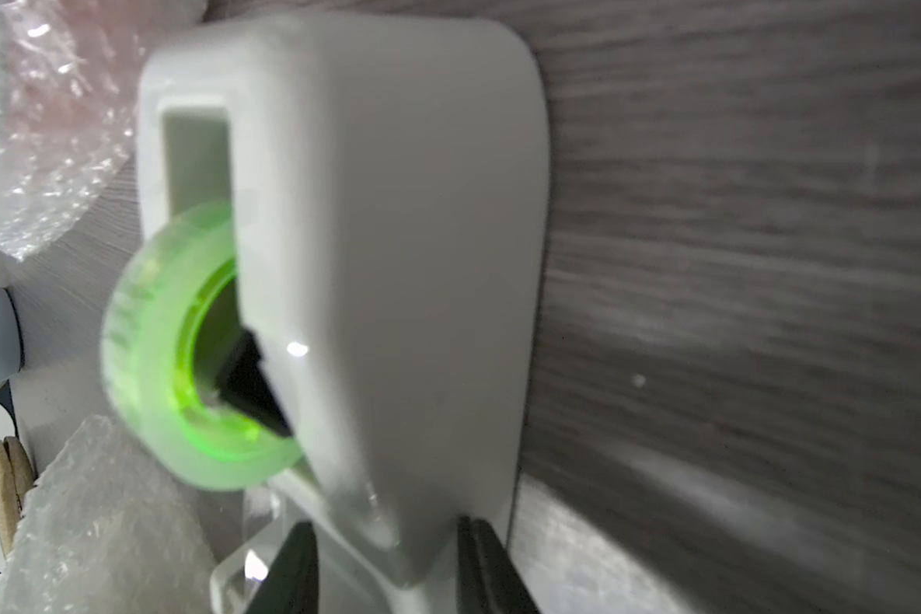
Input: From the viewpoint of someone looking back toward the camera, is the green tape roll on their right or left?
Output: Right
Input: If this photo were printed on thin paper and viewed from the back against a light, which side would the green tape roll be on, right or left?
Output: Right
